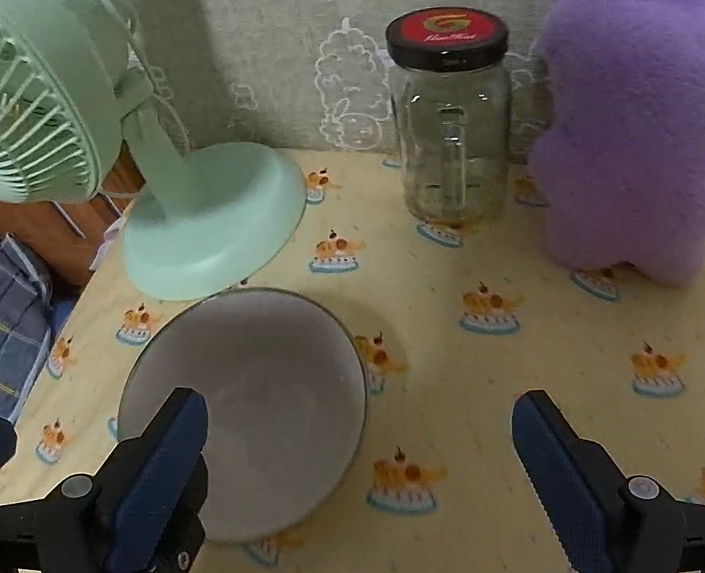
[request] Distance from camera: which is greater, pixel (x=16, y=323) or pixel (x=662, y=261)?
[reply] pixel (x=16, y=323)
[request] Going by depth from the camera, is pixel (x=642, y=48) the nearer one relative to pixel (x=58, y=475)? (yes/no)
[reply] yes
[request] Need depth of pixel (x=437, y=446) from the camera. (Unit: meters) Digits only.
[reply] 0.230
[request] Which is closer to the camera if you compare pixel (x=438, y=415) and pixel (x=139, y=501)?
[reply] pixel (x=139, y=501)
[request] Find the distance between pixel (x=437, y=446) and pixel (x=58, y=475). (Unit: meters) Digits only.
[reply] 0.267
